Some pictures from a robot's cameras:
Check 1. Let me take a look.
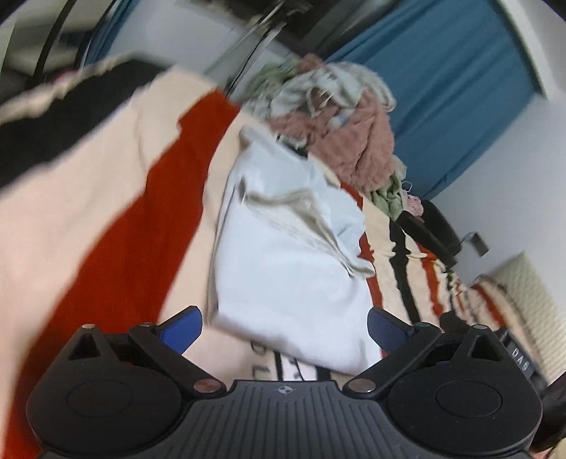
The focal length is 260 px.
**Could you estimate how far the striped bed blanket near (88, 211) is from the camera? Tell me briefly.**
185 millimetres from the camera.

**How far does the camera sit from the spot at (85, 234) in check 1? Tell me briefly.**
Close to 172 millimetres.

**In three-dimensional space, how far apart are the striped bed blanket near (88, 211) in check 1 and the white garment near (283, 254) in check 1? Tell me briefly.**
Roughly 227 millimetres in a straight line.

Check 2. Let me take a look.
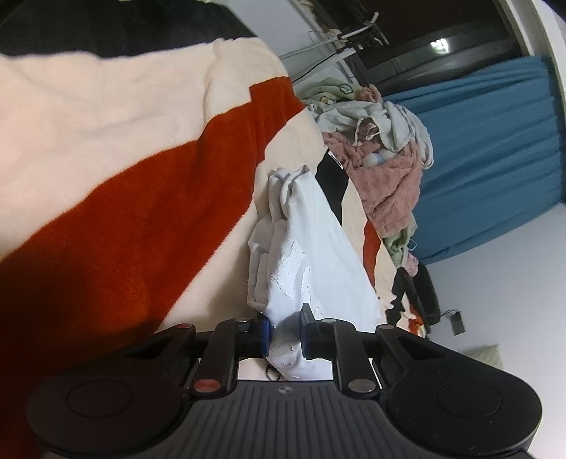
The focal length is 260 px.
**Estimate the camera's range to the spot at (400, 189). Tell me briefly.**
I'd say 1133 millimetres.

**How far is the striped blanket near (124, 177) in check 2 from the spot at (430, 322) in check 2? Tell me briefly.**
They're about 1895 millimetres apart.

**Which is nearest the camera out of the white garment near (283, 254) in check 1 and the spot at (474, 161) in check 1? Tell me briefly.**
Closer: the white garment near (283, 254) in check 1

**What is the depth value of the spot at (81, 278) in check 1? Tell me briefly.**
Looks like 153 millimetres.

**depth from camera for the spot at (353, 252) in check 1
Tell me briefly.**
480 millimetres.

